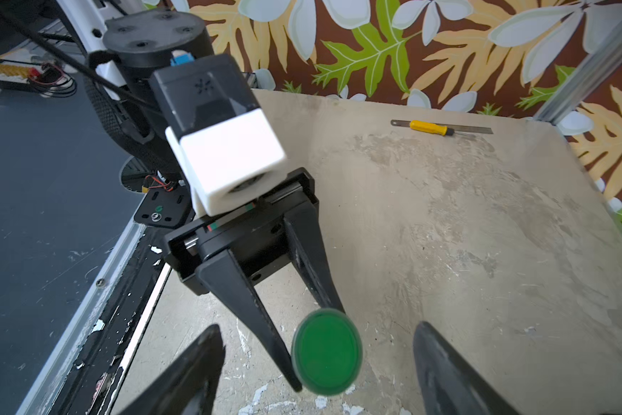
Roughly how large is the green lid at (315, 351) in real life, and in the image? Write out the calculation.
Physical size ≈ 3.2 cm
Opposite edges: (291, 351), (362, 351)
Apparent size = 362 − 291 = 71 px
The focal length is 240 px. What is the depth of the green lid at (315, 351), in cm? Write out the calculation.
Depth = focal length × physical size / apparent size = 240 × 3.2 / 71 = 10.8 cm
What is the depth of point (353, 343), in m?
0.112
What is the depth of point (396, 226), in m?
0.389
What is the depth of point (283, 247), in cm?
18.8
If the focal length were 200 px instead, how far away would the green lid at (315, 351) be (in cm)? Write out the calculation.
Depth = focal length × physical size / apparent size = 200 × 3.2 / 71 = 9.0 cm
